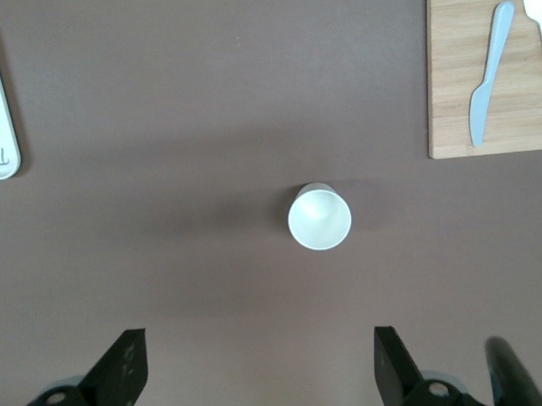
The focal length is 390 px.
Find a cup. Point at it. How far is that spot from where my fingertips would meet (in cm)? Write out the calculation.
Where the fingertips would meet: at (260, 333), depth ≈ 16.4 cm
Cup: at (319, 218), depth ≈ 51.8 cm
Ahead = object depth - fingertip depth = 51.8 - 16.4 = 35.4 cm
Right of the fingertips ≈ 5.6 cm
Down from the fingertips ≈ -2.5 cm
Total distance = √(ahead² + right² + down²) = √(35.4² + 5.6² + (-2.5)²) = 35.9 cm
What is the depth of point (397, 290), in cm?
57.8
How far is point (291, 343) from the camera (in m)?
0.607
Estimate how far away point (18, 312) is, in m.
0.608
